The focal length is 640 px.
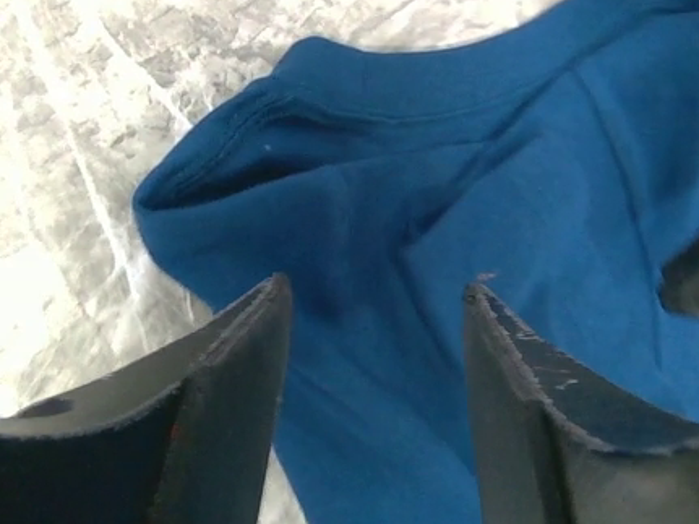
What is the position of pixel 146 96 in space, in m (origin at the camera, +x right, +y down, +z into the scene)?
(-0.063, -0.052, 0.199)

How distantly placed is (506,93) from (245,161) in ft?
0.347

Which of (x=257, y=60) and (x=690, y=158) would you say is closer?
(x=257, y=60)

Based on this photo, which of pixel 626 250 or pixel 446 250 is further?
pixel 626 250

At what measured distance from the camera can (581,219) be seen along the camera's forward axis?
0.243m

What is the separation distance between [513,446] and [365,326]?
5.25 inches

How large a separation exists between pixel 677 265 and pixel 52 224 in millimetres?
200

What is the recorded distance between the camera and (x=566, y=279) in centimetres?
24.3

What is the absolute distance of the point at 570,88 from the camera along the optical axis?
24.4 centimetres

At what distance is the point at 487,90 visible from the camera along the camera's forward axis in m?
0.237

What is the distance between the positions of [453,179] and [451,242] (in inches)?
1.00

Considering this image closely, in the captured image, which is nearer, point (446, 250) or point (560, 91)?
point (446, 250)

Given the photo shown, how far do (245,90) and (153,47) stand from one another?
1.22 inches

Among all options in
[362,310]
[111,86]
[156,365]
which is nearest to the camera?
[156,365]

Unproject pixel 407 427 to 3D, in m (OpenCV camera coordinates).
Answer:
(0.021, 0.057, 0.223)

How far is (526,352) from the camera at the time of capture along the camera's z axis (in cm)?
9.9

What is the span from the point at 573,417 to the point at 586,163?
0.645ft

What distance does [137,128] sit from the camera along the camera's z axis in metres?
0.199

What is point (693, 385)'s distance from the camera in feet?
0.897

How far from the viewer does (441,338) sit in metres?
0.219

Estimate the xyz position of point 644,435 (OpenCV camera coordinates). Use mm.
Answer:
(31, 18, 66)

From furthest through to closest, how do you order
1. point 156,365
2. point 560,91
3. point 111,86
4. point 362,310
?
point 560,91
point 362,310
point 111,86
point 156,365

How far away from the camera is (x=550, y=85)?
24.3 cm
